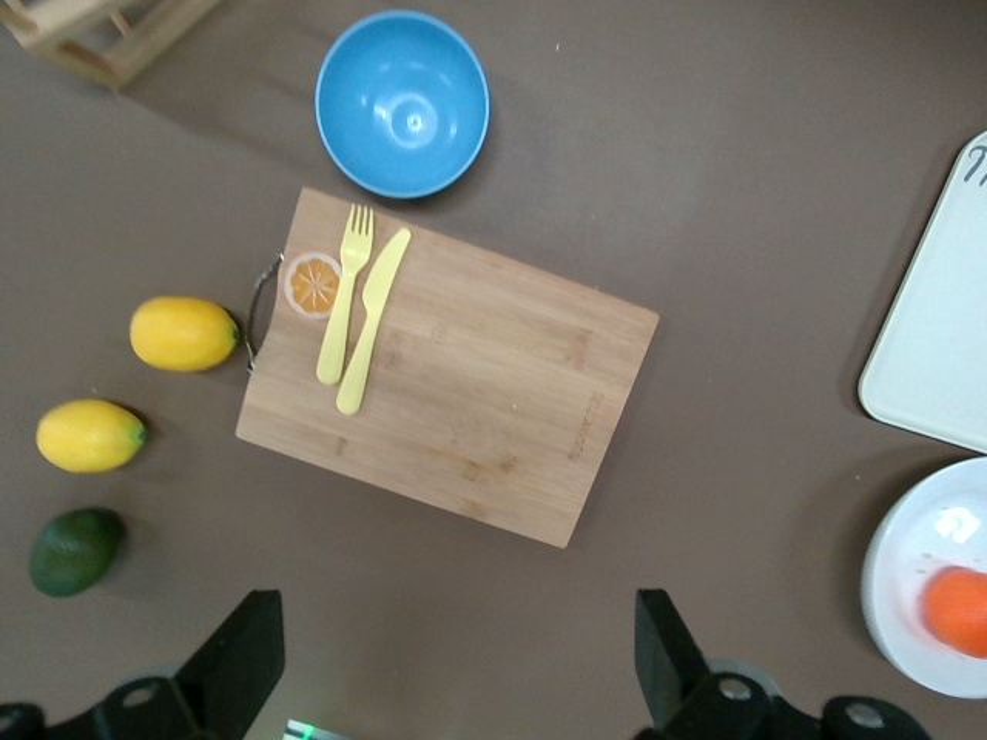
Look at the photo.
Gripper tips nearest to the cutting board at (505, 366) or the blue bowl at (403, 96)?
cutting board
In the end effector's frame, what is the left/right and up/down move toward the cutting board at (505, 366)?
right 1.5 cm / up 3.9 cm
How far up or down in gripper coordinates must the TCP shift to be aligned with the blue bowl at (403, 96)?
up 26.4 cm
